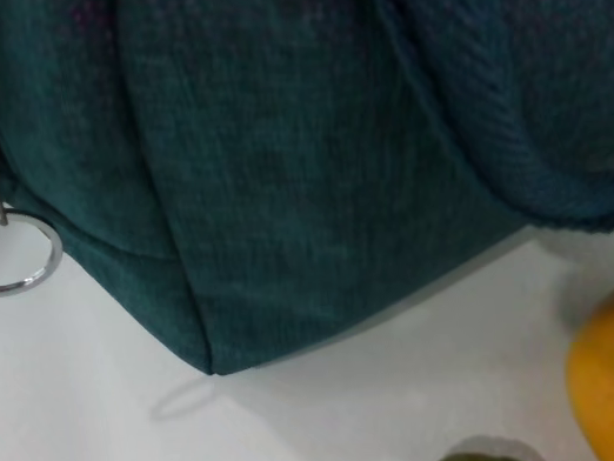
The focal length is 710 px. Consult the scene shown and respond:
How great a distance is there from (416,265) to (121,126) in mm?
79

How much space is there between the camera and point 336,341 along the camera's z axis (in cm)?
22.6

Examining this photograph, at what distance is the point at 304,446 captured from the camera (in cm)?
21.5

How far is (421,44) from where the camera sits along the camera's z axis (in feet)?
0.31

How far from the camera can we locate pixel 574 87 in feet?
0.41

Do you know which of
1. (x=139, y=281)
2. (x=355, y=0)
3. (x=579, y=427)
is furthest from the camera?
(x=579, y=427)

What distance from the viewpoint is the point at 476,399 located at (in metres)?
0.22

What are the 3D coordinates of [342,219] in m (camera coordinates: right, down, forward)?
(0.007, -0.002, 0.136)

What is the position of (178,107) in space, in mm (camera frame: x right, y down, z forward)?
(-20, -19, 111)

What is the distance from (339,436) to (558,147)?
118mm

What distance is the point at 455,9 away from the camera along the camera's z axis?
0.297 feet

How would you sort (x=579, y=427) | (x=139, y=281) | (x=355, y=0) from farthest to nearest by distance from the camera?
(x=579, y=427) > (x=139, y=281) > (x=355, y=0)

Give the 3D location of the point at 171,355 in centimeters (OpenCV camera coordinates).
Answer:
(-4.4, 4.1, 22.9)

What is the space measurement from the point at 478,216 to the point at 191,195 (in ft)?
0.20

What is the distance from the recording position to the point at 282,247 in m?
0.14

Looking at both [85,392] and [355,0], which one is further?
[85,392]

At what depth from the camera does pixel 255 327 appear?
6.99 inches

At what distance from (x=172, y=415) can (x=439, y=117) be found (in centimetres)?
15.5

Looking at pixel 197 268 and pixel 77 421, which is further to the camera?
pixel 77 421

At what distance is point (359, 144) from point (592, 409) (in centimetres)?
11.1

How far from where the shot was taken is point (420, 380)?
21.9 cm

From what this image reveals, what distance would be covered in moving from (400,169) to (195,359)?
9.1 cm

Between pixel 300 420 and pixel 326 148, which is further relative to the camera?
pixel 300 420
